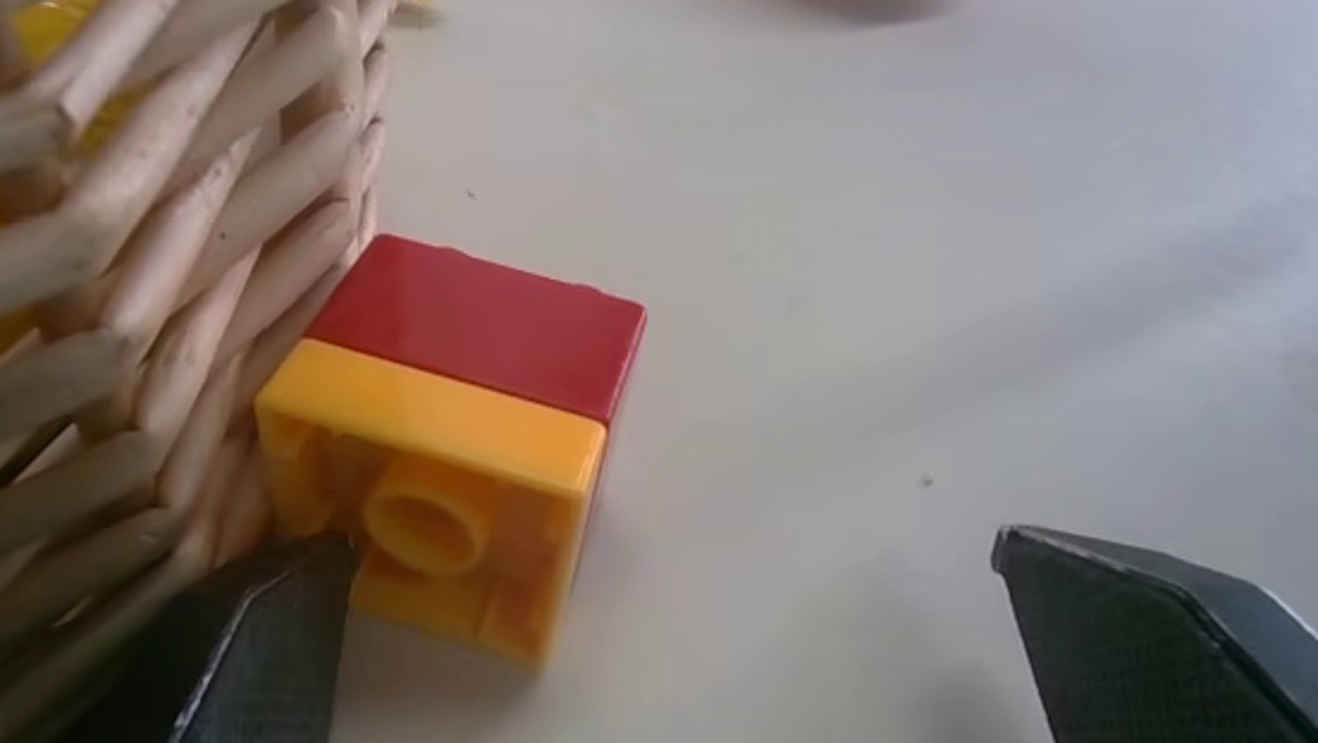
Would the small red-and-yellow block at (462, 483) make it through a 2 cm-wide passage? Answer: no
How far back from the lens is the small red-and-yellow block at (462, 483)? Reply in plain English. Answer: Along the camera's viewing axis, the small red-and-yellow block at (462, 483) is 9.0 cm out.
